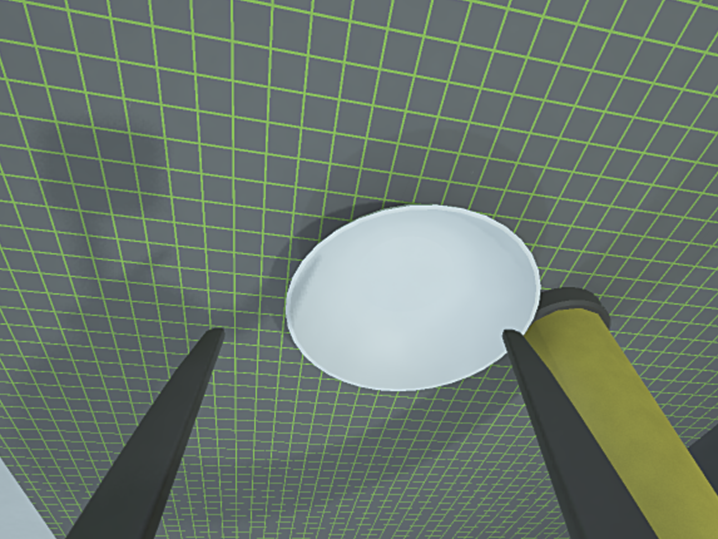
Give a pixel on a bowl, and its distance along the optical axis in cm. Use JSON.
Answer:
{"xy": [411, 297], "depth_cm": 36.6}

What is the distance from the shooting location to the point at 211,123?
10.68 inches

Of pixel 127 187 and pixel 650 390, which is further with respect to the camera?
pixel 650 390

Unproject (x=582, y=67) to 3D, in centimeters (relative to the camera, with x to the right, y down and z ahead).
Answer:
(13.6, -12.4, 25.8)

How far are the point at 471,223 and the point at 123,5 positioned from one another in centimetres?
24.2

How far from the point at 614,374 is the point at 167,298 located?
35.7 cm

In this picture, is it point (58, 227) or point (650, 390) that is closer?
point (58, 227)

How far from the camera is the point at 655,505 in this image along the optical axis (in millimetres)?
228

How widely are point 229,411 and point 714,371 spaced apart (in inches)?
21.05

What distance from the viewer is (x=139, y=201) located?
0.997ft

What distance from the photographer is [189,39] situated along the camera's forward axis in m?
0.242

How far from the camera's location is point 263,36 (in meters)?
0.242

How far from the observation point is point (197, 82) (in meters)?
0.256

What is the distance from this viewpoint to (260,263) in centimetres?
34.2

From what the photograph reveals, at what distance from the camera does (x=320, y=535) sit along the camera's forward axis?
2.290ft

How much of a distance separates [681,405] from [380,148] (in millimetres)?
489

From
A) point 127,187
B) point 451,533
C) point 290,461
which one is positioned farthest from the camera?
point 451,533

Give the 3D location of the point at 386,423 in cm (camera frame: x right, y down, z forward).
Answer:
(3.2, 18.0, 49.5)
